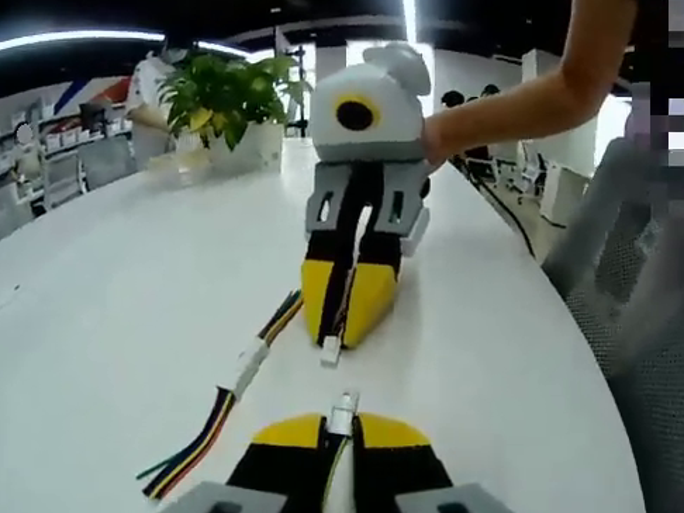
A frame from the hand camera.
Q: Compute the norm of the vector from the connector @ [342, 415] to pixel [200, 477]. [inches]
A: Approximately 2.7 inches.
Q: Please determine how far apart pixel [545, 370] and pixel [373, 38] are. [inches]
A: They're about 255.2 inches apart.
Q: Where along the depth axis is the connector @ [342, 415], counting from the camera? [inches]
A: About 4.6 inches from the camera.
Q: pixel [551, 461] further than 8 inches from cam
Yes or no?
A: No
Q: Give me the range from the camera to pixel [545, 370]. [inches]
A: 5.5 inches, roughly.
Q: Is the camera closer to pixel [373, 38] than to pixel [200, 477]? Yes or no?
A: No
